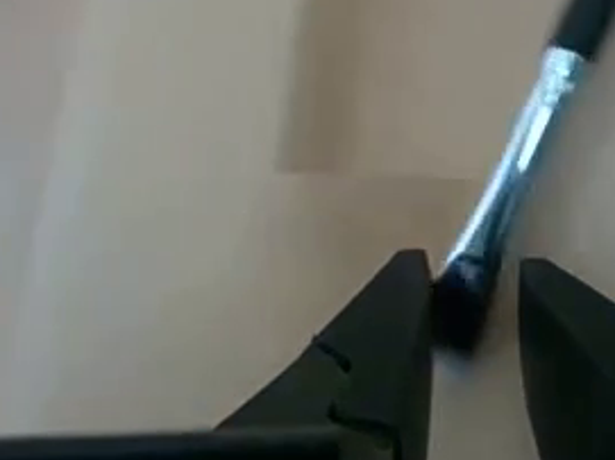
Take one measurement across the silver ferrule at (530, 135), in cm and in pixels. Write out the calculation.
Actual size ≈ 3.7 cm
Edge pixels: (473, 256), (571, 51)
Size in the image = sqrt((571 - 473)^2 + (256 - 51)^2) = 227 px
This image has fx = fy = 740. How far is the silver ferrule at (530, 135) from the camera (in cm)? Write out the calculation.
Depth = focal length * actual size / size in the image = 740 * 3.7 / 227 = 12.1 cm
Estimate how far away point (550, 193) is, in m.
0.117
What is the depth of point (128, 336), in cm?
12.3
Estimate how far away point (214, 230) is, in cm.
12.4
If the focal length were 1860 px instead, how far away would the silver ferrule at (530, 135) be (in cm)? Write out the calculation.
Depth = focal length * actual size / size in the image = 1860 * 3.7 / 227 = 30.3 cm
